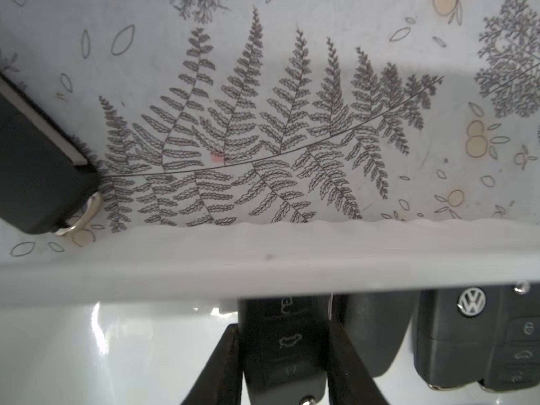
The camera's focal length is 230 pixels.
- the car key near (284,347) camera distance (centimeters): 7.8
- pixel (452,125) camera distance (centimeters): 10.1
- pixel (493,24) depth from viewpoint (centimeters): 9.3
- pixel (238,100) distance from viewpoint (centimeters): 9.4
